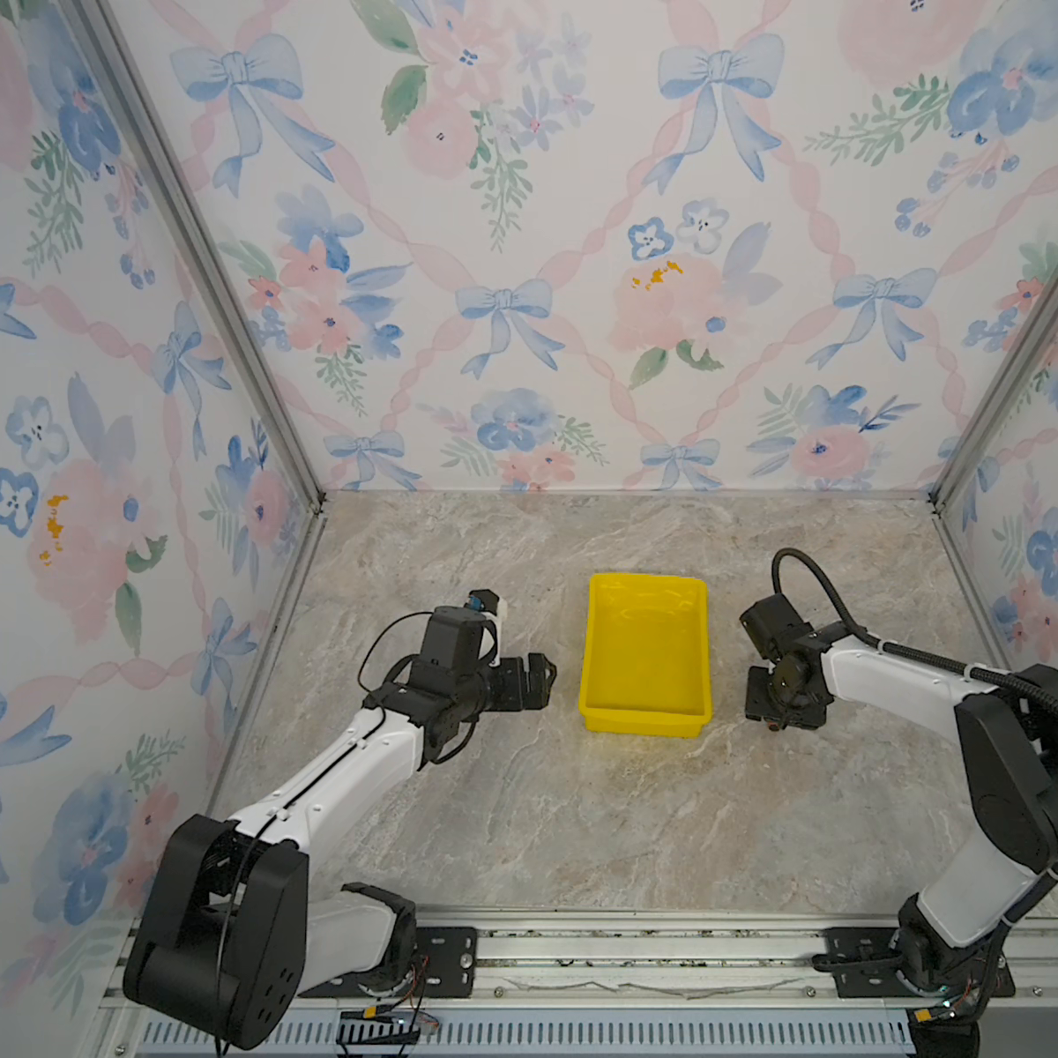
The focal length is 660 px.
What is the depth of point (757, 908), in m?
0.798
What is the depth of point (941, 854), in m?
0.834
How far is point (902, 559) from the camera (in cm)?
113.1
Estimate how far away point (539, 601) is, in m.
1.080
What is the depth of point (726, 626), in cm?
104.8
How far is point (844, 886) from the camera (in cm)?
81.2
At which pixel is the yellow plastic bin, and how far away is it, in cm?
(645, 674), 99.4 cm
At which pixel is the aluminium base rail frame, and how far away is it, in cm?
(835, 976), 74.6 cm
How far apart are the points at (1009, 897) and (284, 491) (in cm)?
117.3
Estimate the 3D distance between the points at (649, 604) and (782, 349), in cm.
45.3
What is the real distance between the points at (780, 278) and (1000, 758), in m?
0.728
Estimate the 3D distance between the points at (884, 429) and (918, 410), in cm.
5.9
